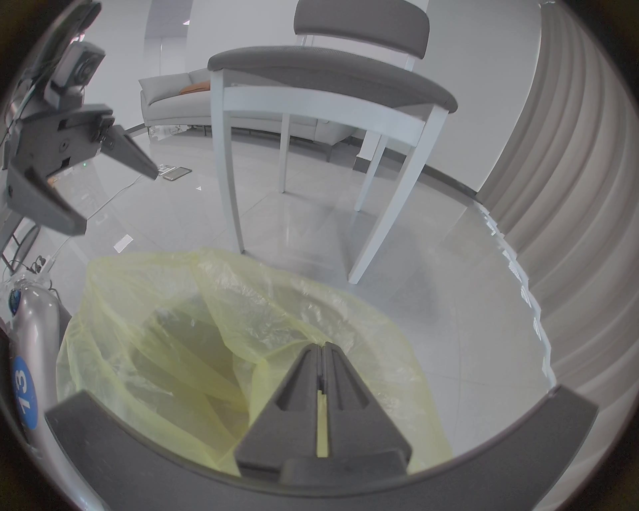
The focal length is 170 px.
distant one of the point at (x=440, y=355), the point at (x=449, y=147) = point at (x=449, y=147)
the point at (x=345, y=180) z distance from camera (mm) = 910
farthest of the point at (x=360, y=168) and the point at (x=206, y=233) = point at (x=360, y=168)
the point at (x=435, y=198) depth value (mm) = 1047
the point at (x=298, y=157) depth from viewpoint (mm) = 1043
